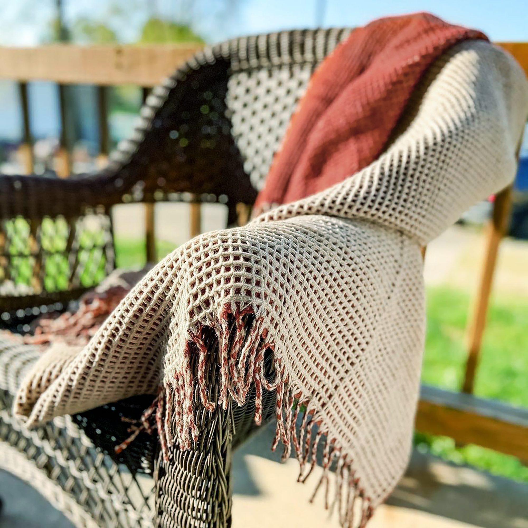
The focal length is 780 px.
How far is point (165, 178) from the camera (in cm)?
207.0
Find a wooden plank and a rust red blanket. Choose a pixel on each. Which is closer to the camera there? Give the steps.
Wooden plank: pixel (485, 283), depth ≈ 201.8 cm
Rust red blanket: pixel (355, 103), depth ≈ 161.6 cm
Compare the depths: 161.6 < 201.8
Answer: rust red blanket
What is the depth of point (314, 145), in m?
1.669
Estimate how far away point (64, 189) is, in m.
1.906
